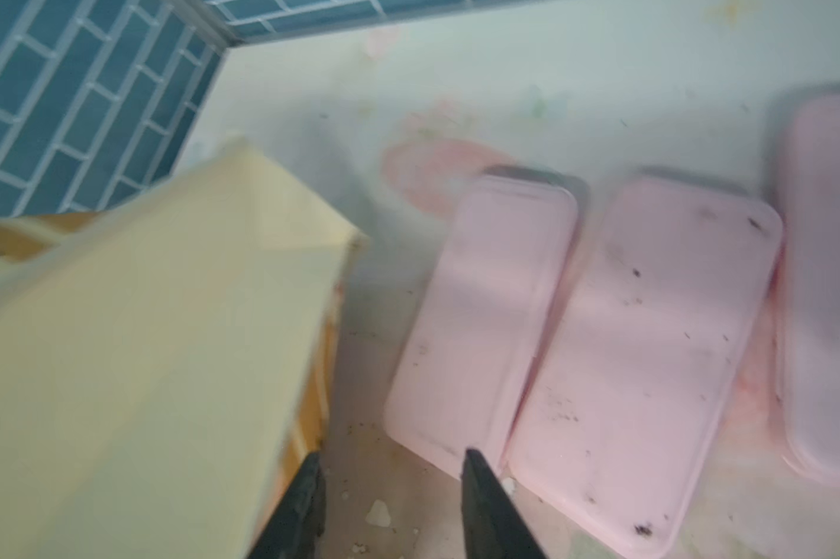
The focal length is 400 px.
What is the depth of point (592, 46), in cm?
34.4
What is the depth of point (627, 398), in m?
0.23
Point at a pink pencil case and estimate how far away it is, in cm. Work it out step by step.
Position in the image: (481, 319)
Edges: (421, 304), (539, 342)
Apparent size = sqrt((539 - 421)^2 + (342 - 304)^2) = 124 px
Physical size ≈ 8.7 cm
Depth = focal length * physical size / apparent size = 400 * 8.7 / 124 = 28.1 cm
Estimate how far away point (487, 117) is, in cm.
37.2
